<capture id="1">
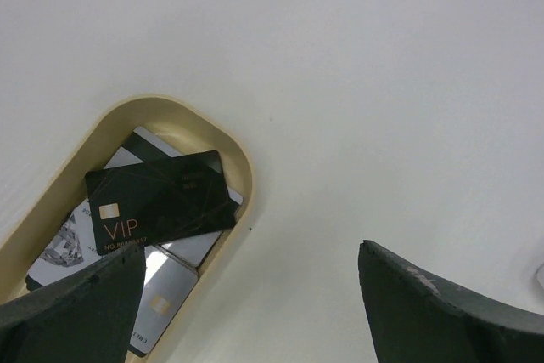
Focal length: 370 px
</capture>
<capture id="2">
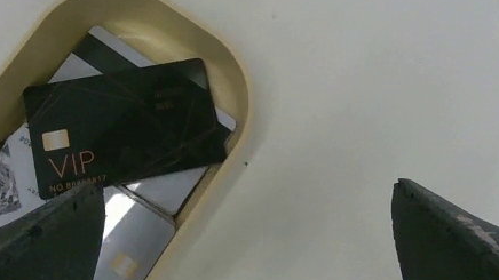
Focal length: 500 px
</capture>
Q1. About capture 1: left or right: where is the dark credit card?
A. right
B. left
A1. B. left

